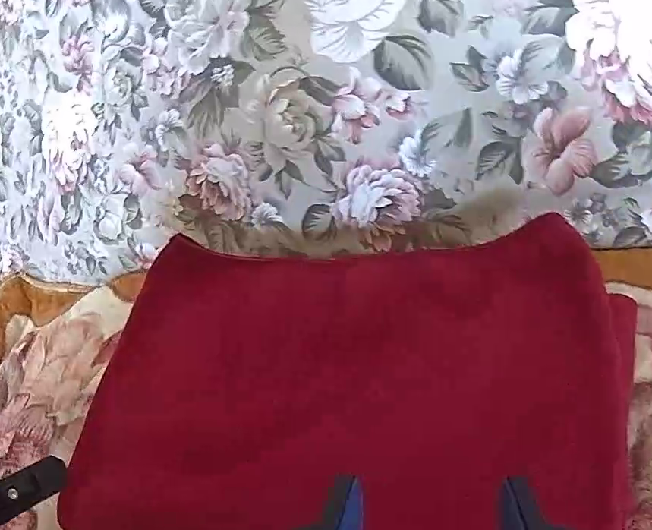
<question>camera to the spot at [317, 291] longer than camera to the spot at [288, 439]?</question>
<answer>yes</answer>
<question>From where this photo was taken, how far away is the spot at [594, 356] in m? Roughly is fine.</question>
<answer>approx. 0.22 m</answer>
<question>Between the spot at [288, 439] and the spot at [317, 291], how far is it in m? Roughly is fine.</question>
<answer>approx. 0.11 m</answer>
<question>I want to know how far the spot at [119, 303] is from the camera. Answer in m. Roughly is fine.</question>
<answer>approx. 0.50 m</answer>
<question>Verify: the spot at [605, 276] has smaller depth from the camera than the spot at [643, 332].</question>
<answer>no</answer>
